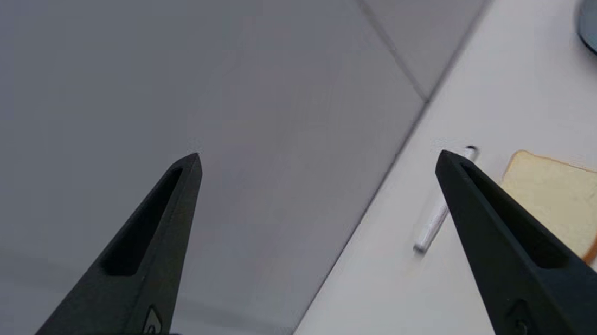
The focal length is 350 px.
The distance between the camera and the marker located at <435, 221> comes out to 45.9cm.
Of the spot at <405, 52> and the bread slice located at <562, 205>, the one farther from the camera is the spot at <405, 52>.
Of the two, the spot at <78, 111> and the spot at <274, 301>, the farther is the spot at <274, 301>.
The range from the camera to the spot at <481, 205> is 9.6cm.
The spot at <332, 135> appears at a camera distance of 45.8cm.
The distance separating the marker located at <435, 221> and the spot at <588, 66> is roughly 25.9cm.
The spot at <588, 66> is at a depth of 42.6cm.
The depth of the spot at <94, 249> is 31.5cm.
